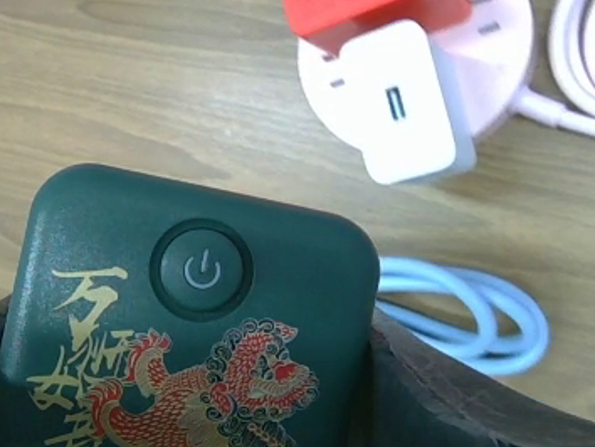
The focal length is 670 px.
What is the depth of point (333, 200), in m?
0.34
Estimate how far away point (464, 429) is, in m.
0.07
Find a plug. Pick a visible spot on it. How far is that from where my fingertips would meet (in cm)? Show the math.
Where the fingertips would meet: pixel (181, 302), depth: about 14.9 cm
Plug: pixel (400, 78), depth: about 23.4 cm
Ahead = object depth - fingertip depth = 23.4 - 14.9 = 8.5 cm
Right of the fingertips: about 7.4 cm
Down from the fingertips: about -6.8 cm
Distance = sqrt(ahead^2 + right^2 + down^2) = sqrt(8.5^2 + 7.4^2 + (-6.8)^2) = 13.2 cm
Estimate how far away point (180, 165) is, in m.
0.38
